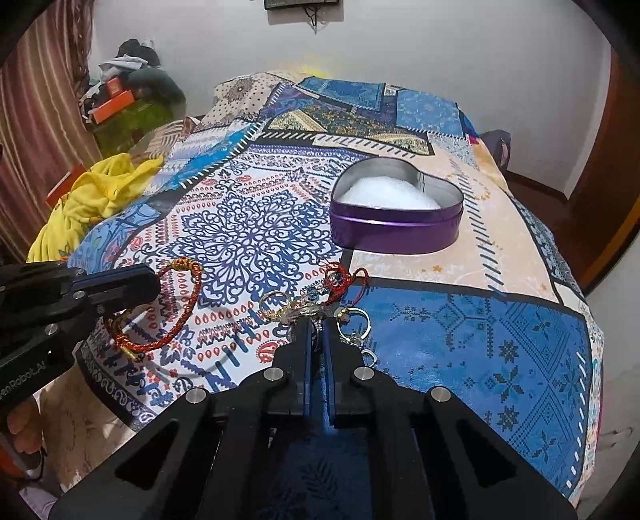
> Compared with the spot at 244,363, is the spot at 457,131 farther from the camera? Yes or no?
yes
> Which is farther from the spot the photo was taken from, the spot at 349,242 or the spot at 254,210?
the spot at 254,210
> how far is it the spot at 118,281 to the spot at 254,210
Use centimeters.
14.0cm
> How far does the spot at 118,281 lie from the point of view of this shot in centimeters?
9.6cm
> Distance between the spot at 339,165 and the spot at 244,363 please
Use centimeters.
22.8cm
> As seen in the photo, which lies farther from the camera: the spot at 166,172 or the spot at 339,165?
the spot at 166,172
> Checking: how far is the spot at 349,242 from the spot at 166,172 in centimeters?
51.6cm
